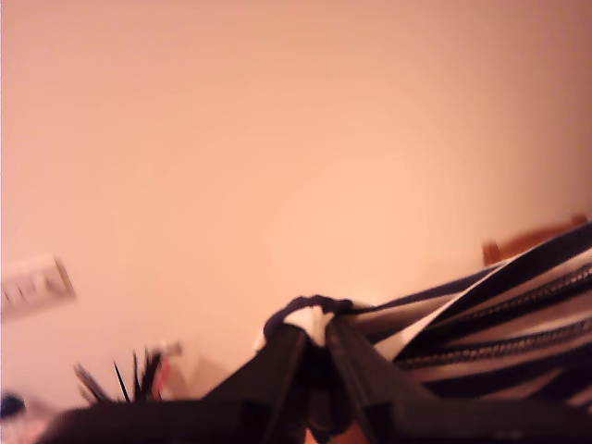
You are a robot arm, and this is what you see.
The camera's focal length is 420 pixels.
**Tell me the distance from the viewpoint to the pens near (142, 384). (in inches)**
Roughly 33.9 inches.

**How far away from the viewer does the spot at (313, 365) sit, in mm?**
Roughly 114 millimetres.

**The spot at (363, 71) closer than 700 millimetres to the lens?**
No.

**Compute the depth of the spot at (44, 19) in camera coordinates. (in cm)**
Roughly 75.0 centimetres.

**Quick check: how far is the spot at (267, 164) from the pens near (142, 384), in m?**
Roughly 0.531 metres.

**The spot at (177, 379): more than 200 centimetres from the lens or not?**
No.

